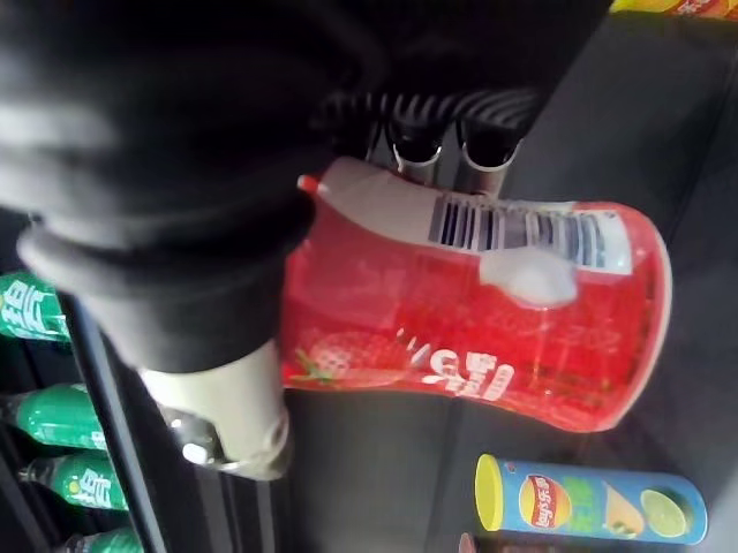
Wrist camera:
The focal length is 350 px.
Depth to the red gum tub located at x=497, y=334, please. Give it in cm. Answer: 8.7
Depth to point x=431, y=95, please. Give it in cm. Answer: 7.5
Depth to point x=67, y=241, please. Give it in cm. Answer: 5.0
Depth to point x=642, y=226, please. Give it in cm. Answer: 8.7
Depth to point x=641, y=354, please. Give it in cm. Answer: 8.5
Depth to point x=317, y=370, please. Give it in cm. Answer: 9.1
